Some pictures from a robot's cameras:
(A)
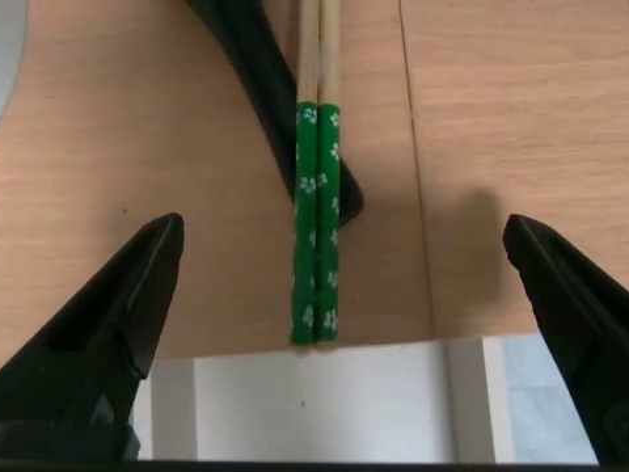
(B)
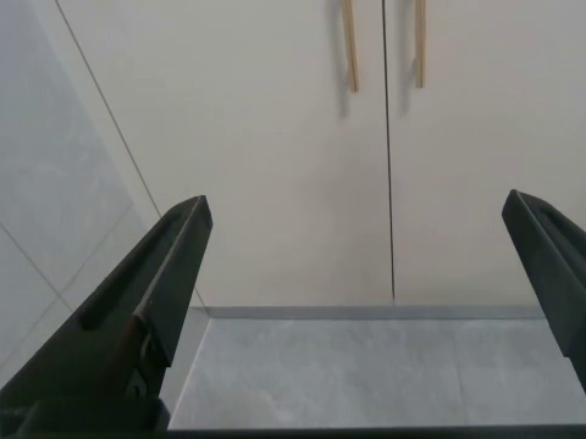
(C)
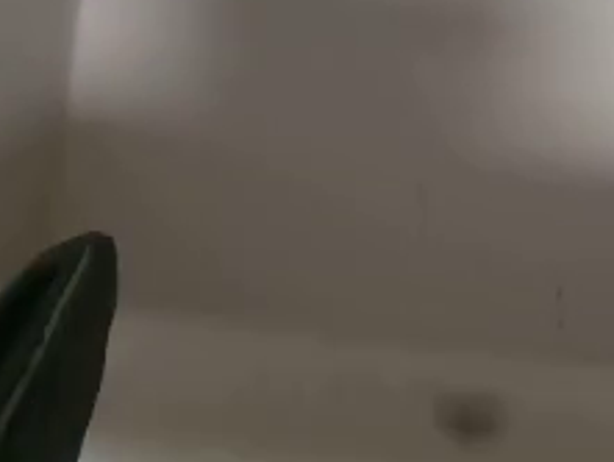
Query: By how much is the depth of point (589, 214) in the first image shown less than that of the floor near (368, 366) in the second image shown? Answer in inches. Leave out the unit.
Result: 25.1
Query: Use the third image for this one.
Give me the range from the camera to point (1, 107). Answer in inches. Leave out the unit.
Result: 11.4
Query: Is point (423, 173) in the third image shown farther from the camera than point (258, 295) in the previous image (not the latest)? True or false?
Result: False.
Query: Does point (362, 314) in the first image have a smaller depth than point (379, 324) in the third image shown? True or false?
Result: True.
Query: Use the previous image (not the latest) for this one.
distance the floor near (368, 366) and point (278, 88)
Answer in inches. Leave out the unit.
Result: 22.8
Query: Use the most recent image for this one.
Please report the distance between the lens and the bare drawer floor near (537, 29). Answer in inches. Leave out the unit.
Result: 12.7
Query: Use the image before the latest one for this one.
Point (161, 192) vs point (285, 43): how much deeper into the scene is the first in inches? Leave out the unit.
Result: 7.2
